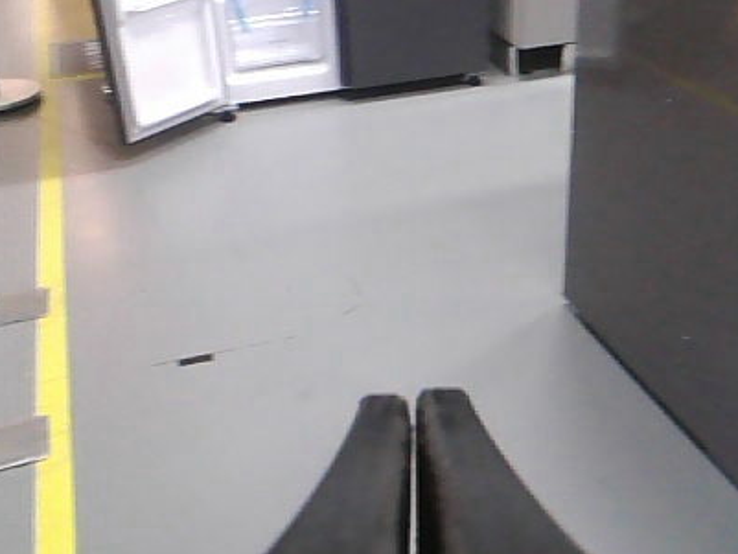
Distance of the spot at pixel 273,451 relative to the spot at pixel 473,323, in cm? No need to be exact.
Around 48 centimetres, point to point.
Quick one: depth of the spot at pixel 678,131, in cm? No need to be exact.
Roughly 128 centimetres.
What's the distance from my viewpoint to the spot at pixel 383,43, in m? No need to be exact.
The camera is 2.73 metres from the spot at pixel 383,43.
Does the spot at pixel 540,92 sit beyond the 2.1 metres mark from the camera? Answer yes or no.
Yes
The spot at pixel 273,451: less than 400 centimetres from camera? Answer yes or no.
Yes
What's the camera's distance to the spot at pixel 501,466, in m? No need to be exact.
Estimated at 0.10 metres.
